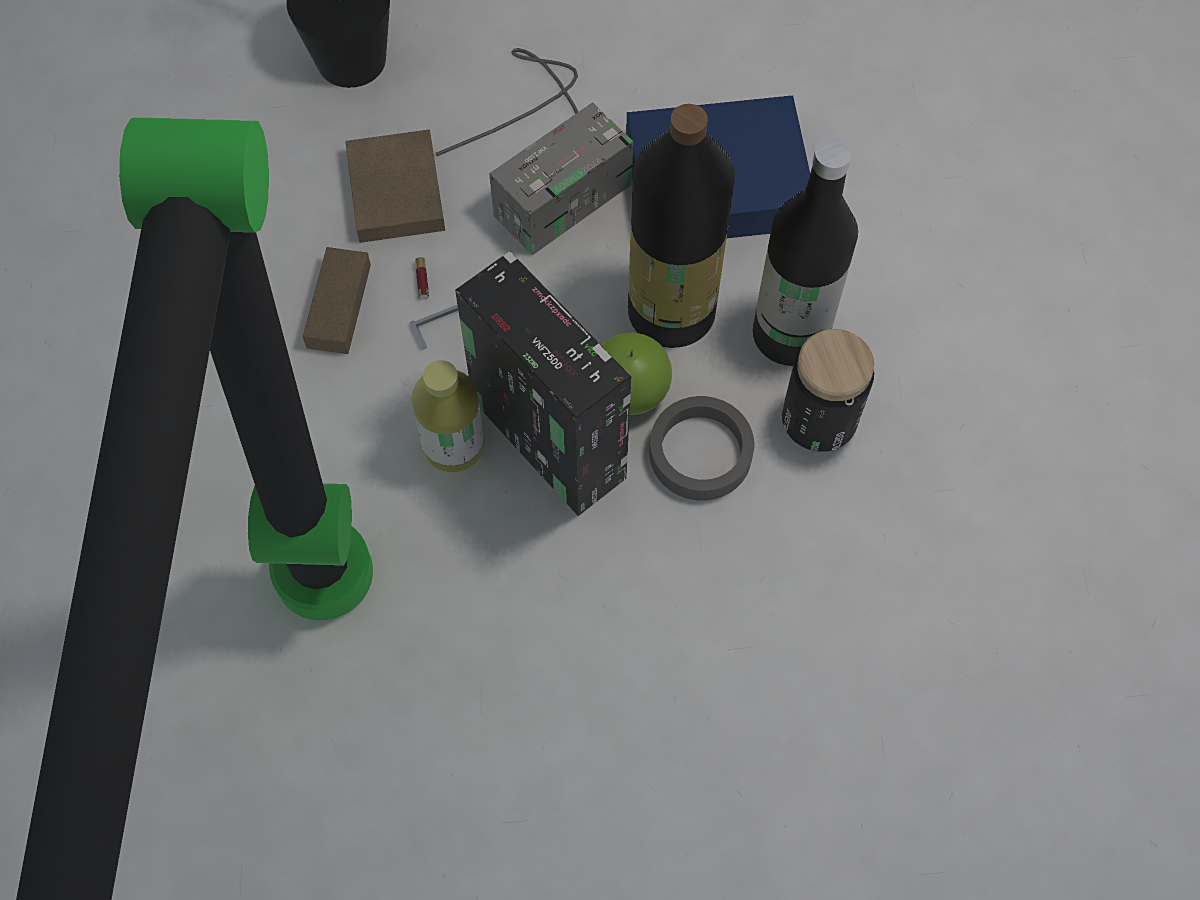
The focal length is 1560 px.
So how far away from us is the bottle at <807, 258> in this picture? (in meters)
Around 1.36 m

How far off is the box at <562, 178> from the bottle at <807, 258>? (in meters)
Around 0.29 m

Checking: how far is the box at <562, 178> from my camera right now? (in meters)
Around 1.53 m

